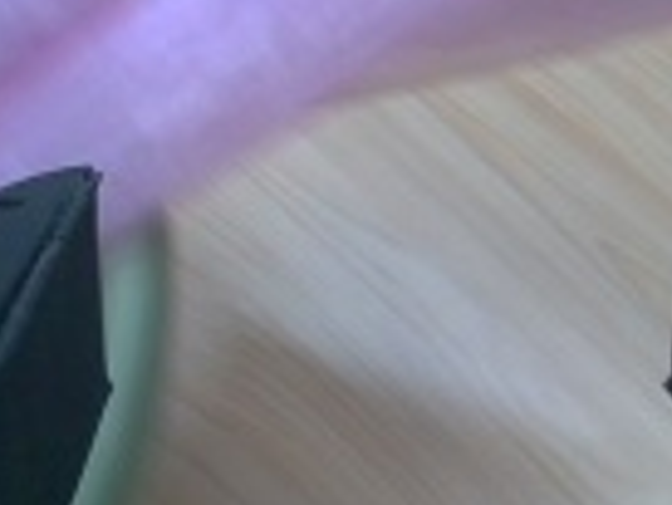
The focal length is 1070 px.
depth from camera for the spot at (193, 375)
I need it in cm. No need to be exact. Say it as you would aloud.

thirty-seven centimetres

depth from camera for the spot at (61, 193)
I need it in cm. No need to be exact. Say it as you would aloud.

ten centimetres

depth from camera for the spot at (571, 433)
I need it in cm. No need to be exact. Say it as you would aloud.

thirty-six centimetres

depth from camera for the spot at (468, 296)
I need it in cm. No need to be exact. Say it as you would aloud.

thirty-nine centimetres

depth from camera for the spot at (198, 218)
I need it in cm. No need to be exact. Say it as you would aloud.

forty-one centimetres

